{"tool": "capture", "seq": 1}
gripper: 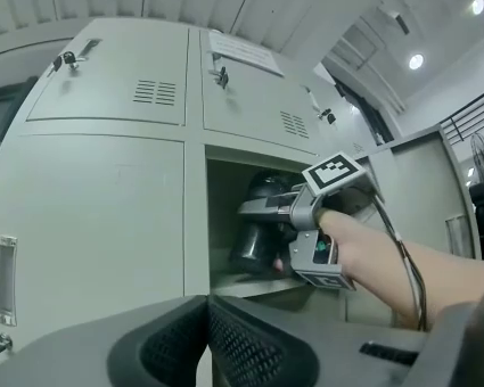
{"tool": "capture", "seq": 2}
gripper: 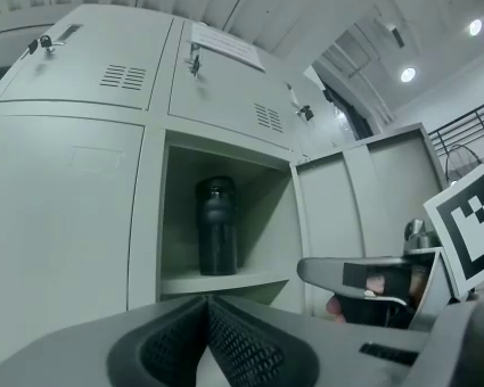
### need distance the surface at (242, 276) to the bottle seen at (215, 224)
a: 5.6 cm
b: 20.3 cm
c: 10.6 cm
c

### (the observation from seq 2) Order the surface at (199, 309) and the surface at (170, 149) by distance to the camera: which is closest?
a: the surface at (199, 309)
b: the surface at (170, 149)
a

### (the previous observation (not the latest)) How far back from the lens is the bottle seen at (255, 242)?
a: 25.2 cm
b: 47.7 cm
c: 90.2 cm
a

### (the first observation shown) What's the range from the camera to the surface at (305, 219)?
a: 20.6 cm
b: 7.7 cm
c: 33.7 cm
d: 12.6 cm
a

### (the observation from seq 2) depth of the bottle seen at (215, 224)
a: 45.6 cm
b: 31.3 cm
b

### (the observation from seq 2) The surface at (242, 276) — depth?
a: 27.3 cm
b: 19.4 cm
a

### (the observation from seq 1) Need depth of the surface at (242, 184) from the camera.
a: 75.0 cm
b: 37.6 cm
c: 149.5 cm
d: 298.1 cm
b

